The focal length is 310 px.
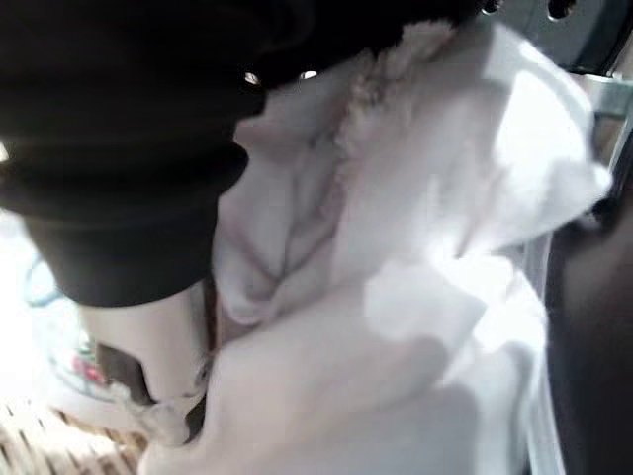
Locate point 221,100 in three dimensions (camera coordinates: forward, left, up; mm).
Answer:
(61, 16, 29)

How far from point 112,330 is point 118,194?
3.5cm

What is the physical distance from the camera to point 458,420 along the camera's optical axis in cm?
7.4

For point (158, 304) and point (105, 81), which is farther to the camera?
point (158, 304)

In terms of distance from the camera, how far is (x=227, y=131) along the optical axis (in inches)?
2.63

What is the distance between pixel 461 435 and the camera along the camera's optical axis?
0.073m

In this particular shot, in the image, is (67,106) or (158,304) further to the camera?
(158,304)

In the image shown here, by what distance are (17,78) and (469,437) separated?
0.113 meters

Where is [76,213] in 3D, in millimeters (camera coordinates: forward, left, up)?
(60, 43, 8)

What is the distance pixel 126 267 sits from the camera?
0.070m

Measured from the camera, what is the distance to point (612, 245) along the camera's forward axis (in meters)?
0.139

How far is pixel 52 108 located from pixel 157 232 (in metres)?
0.027

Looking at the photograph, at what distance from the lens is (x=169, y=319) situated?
7.7cm

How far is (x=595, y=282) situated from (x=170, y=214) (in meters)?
0.179

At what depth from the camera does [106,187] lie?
0.199 ft

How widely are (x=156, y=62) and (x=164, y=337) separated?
0.060 m

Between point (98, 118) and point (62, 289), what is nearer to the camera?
point (98, 118)

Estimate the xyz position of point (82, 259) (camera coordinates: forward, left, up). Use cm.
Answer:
(6.8, 4.8, -0.2)

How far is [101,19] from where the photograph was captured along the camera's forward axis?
45mm

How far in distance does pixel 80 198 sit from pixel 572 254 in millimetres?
175

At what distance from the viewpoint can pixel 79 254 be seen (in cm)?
6.7
